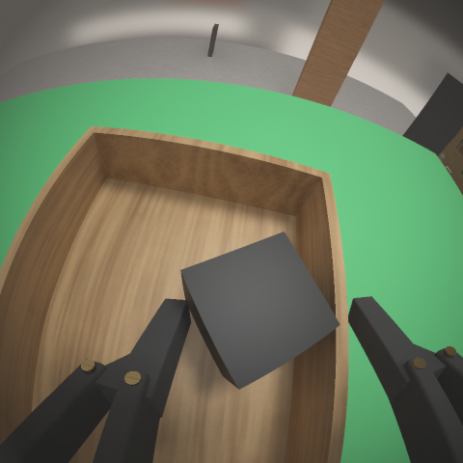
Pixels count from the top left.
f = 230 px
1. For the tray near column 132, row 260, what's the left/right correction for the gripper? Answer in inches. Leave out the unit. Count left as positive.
2.8
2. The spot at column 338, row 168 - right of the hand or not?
yes
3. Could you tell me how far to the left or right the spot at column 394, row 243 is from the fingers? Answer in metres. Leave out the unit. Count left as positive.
-0.115
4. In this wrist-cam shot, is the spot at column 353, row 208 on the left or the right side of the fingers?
right
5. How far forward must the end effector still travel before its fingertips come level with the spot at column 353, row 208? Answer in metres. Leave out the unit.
0.097
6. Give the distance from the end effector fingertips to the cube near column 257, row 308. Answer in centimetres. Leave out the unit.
2.0
